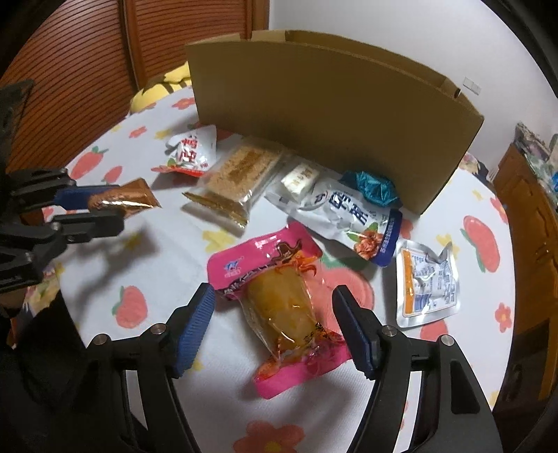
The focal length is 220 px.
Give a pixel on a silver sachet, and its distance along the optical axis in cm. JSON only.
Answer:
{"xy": [427, 285], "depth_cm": 12.7}

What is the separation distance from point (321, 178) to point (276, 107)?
8.4cm

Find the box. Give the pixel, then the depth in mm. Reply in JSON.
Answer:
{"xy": [331, 139], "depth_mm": 180}

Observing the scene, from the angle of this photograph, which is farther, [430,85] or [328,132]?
[328,132]

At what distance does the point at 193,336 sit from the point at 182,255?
0.287 feet

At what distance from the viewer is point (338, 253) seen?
0.159 m

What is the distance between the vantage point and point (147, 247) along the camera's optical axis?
0.521ft

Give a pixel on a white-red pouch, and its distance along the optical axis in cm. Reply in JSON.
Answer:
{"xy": [190, 153], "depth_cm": 20.7}

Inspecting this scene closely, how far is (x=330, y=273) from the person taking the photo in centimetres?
15.0

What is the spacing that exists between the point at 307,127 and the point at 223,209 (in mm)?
109

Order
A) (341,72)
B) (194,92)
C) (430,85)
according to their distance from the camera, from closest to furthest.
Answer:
1. (430,85)
2. (341,72)
3. (194,92)

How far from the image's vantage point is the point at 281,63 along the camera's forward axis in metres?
0.142

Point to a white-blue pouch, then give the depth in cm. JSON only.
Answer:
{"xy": [352, 216], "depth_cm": 15.5}

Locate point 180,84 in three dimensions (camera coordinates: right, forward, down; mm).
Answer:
(-301, 531, -476)

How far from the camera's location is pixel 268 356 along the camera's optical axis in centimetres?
11.8

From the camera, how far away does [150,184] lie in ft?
0.656

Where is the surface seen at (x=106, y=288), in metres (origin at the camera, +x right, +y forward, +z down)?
(-0.141, 0.136, 0.049)

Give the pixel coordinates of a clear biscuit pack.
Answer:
(241, 174)

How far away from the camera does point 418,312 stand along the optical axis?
124 millimetres

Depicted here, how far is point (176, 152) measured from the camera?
208mm

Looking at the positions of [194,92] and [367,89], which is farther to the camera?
[194,92]

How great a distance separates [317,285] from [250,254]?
51mm

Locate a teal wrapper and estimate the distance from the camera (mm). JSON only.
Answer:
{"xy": [369, 186], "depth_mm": 170}
